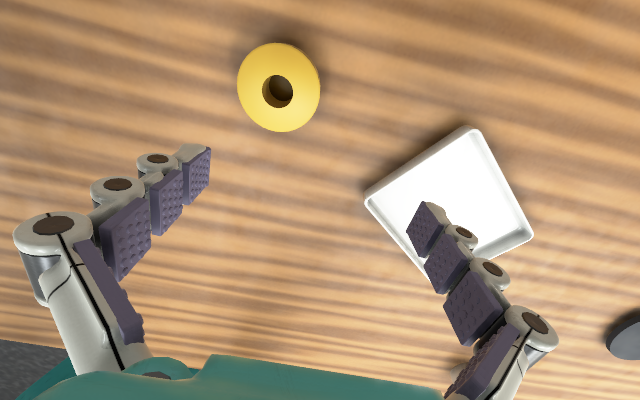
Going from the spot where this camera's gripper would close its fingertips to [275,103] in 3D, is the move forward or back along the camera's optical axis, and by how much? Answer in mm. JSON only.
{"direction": "forward", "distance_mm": 111}

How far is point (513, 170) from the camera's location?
312mm

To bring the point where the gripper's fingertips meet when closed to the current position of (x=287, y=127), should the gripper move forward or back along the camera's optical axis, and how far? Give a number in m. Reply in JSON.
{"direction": "forward", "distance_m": 0.110}

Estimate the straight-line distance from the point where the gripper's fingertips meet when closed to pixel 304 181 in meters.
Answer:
0.175

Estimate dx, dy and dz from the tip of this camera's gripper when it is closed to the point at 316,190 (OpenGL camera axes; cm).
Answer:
(-0.2, 0.7, -17.9)

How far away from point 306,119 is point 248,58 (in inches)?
2.79

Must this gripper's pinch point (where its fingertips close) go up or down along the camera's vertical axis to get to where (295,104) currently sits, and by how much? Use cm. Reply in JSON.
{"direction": "up", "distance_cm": 8.3}

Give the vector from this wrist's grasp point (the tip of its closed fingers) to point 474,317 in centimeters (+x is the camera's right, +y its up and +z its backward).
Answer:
(5.8, -4.7, 5.3)

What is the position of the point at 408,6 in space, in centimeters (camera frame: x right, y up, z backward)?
(7.8, 17.0, -23.6)

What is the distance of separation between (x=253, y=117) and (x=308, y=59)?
0.238 ft

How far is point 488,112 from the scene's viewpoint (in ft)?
0.919

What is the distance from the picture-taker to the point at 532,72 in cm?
26.1

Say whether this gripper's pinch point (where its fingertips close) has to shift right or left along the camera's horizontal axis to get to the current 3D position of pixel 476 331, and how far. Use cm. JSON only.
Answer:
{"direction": "right", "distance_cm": 5.8}

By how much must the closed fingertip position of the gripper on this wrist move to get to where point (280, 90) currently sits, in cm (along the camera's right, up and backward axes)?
(-3.8, 10.7, -12.2)

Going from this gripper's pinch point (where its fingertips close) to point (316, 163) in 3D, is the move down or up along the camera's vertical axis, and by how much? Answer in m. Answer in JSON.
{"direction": "up", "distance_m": 0.038}

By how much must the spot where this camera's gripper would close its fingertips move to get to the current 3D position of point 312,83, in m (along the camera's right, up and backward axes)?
(-0.005, 0.100, -0.090)

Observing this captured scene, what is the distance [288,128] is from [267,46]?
7.1 centimetres

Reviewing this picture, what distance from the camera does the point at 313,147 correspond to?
0.989 feet

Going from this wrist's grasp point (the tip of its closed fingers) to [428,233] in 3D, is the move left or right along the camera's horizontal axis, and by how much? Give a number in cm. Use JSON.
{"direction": "right", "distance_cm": 5.7}

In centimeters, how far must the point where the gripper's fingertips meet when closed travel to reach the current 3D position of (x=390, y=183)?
17.0
